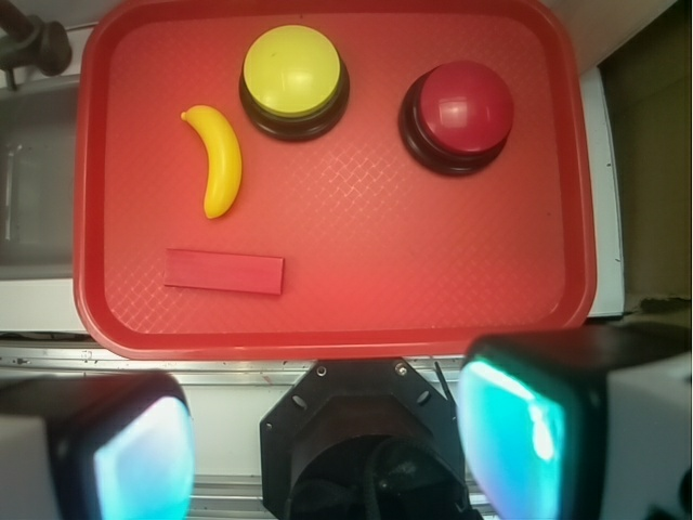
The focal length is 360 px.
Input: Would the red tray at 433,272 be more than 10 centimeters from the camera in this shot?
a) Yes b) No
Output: a
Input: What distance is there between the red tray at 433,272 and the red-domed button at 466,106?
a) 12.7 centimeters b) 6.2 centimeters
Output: a
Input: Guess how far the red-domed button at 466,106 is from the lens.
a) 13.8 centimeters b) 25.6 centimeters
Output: b
